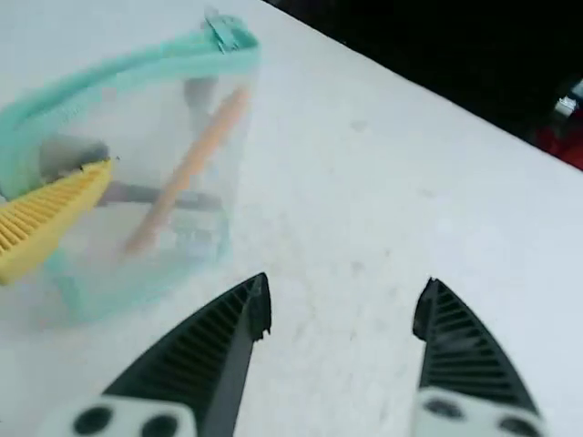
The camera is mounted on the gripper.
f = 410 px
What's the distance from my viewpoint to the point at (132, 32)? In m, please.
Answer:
Approximately 0.486m.
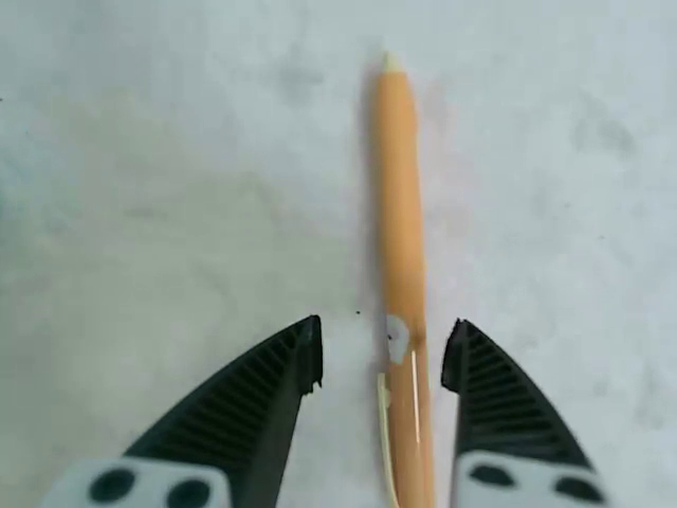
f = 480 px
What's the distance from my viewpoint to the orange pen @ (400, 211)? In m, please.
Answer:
Approximately 0.136m.
